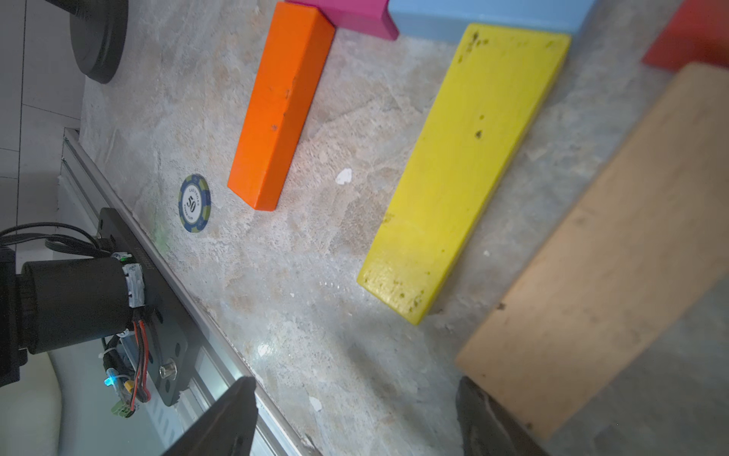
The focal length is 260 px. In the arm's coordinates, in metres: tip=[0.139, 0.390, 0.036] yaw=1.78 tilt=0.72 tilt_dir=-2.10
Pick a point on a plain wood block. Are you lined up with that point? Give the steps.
Plain wood block: at (591, 257)
Where the gripper would land, going straight down: (383, 362)
Offset right in the image ~ 0.067 m
Offset up in the image ~ 0.047 m
Image right, in the arm's axes = (cos(yaw), sin(yaw)) = (cos(1.78), sin(1.78)) = (-0.208, 0.978)
Image up, in the arm's axes = (-sin(yaw), cos(yaw)) = (-0.978, -0.208)
Move = offset right * image right + offset up * image up = 0.067 * (-0.208, 0.978) + 0.047 * (-0.978, -0.208) = (-0.060, 0.056) m
Goal = tip + move = (0.139, 0.390) + (-0.060, 0.056) = (0.079, 0.446) m
Distance to move = sqrt((-0.060)**2 + 0.056**2) = 0.082 m
Lined up (within 0.02 m)? 0.082 >= 0.02, so no
